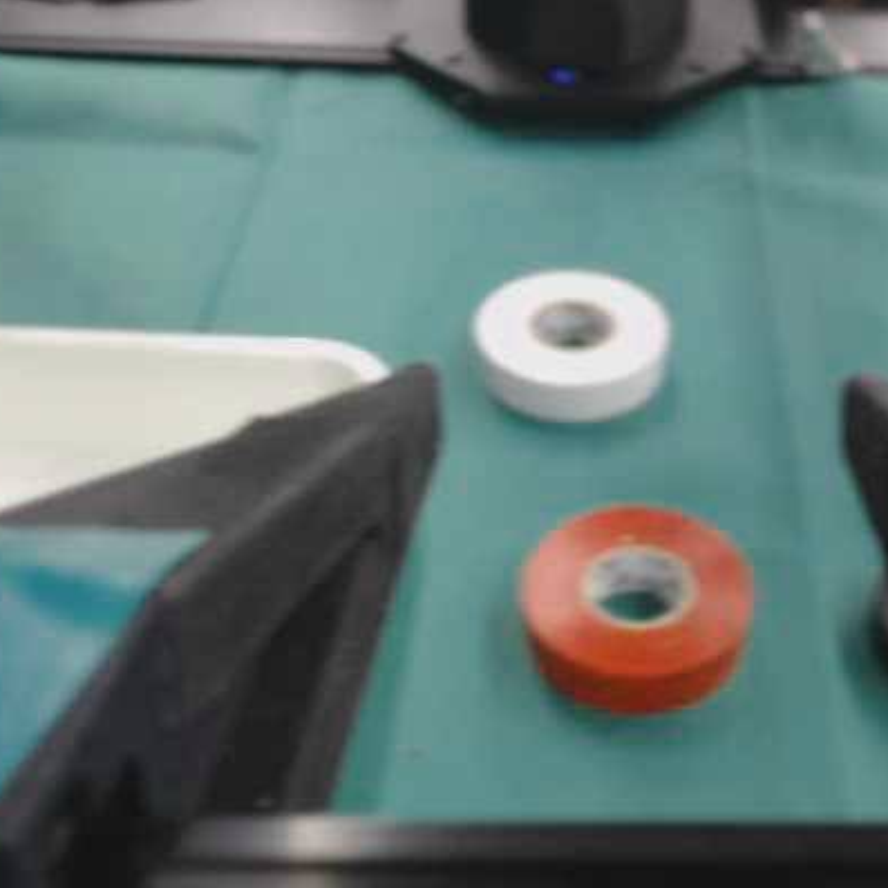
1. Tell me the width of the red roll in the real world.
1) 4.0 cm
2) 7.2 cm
2) 7.2 cm
